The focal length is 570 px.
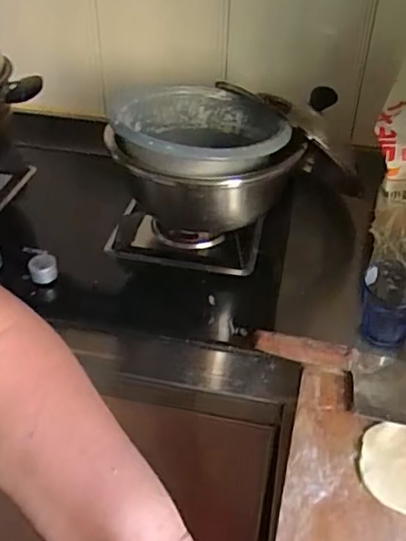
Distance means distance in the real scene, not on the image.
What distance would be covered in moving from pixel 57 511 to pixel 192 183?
496 millimetres

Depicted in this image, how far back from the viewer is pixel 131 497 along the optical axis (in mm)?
268

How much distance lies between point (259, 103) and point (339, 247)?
1.037ft

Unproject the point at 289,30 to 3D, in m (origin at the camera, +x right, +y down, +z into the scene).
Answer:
(0.155, -0.432, 0.986)

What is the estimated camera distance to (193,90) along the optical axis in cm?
85.1

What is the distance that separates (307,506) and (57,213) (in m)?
0.828

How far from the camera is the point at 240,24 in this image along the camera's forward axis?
0.980 metres

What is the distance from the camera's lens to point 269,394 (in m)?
0.676

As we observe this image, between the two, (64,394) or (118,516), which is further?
(64,394)

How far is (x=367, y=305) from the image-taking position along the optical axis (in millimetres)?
726

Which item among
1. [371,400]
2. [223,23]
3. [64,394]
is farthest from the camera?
[223,23]

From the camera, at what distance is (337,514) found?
0.544 meters

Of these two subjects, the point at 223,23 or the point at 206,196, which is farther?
the point at 223,23

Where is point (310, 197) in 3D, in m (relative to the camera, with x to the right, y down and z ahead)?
(0.194, -0.131, 1.009)

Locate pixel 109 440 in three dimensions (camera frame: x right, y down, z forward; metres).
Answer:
(-0.047, 0.085, 0.291)

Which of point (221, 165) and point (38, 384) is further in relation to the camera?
point (221, 165)

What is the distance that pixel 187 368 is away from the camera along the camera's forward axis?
0.702 meters

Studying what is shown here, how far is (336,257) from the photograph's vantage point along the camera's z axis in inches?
40.07

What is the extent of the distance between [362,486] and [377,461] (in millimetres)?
30

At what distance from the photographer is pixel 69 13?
984 mm

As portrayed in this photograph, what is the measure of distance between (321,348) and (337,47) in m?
0.627

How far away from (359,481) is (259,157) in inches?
15.20

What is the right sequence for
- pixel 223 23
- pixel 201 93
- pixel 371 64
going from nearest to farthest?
pixel 201 93 < pixel 223 23 < pixel 371 64
